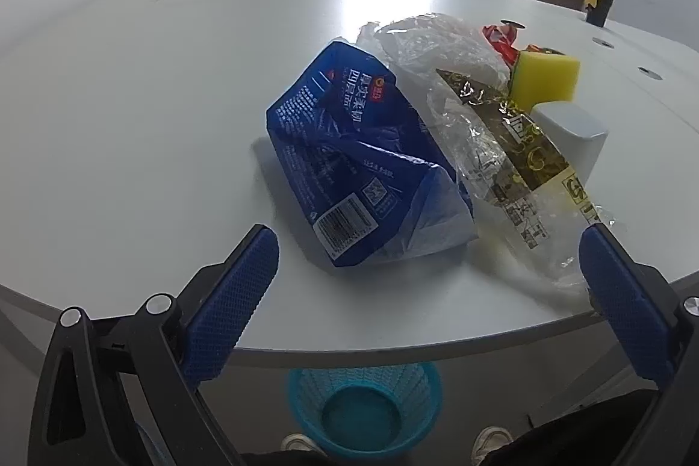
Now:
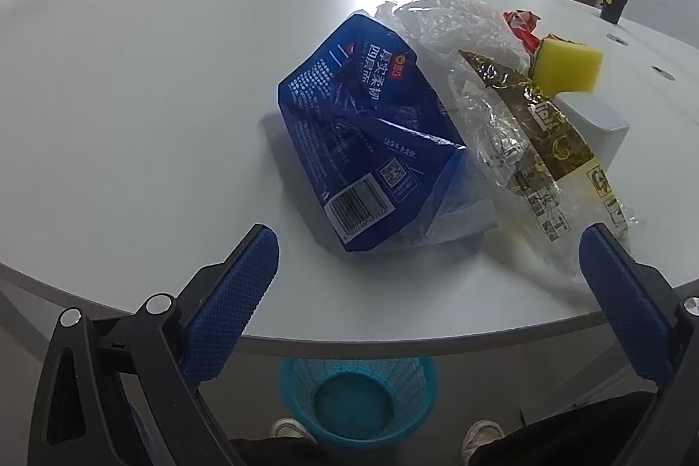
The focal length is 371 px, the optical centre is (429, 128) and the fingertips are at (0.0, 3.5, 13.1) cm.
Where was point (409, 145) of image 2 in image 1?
[387, 165]
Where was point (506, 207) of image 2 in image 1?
[486, 218]
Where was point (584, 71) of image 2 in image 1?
[562, 81]
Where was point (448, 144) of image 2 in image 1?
[422, 163]
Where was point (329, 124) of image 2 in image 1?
[315, 148]
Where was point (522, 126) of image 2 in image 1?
[499, 140]
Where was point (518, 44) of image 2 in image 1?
[496, 58]
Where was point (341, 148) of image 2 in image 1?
[326, 170]
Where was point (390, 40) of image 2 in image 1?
[369, 64]
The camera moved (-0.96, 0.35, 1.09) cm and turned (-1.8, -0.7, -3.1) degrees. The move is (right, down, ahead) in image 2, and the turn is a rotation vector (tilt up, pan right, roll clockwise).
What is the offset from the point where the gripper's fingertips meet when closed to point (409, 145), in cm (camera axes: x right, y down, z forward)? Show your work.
Match in image 1: (387, 165)
Lens distortion: small
With the camera's turn undone = (387, 165) rotated by (1.8, 0.7, 3.1) degrees = (390, 151)
Disparity in x = 390 - 409 = -19 px
Pixels from centre = 390 - 429 = -39 px
Depth = (focal length · move right - pixels from centre · move ahead) / disparity = (371 · (-0.96) - (-39) · 1.09) / (-19) = (-356.16 - (-42.51)) / (-19) = -313.65 / (-19) = 16.5 cm
Right of the camera = (x - centre x) · depth / focal length = (409 - 429) · 16.5 / 371 = -0.9 cm
Down from the camera = (y - centre y) · depth / focal length = (145 - 128) · 16.5 / 371 = 0.8 cm
Offset = (right, down, depth) - fingertips = (-0.9, 0.8, 16.5) - (0.0, 3.5, 13.1) = (-0.9, -2.7, 3.4) cm
Between the fingers? no
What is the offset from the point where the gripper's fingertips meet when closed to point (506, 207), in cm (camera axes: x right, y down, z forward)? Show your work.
Match in image 1: (486, 218)
Lens distortion: small
With the camera's turn undone = (486, 218) rotated by (1.8, 0.7, 3.1) degrees = (486, 209)
Disparity in x = 486 - 506 = -20 px
Pixels from centre = 486 - 429 = 57 px
Depth = (focal length · move right - pixels from centre · move ahead) / disparity = (371 · (-0.96) - 57 · 1.09) / (-20) = (-356.16 - 62.13) / (-20) = -418.29 / (-20) = 20.9 cm
Right of the camera ≈ 4.5 cm
Down from the camera ≈ 4.6 cm
Offset = (right, down, depth) - fingertips = (4.5, 4.6, 20.9) - (0.0, 3.5, 13.1) = (4.5, 1.1, 7.8) cm
Between the fingers? no
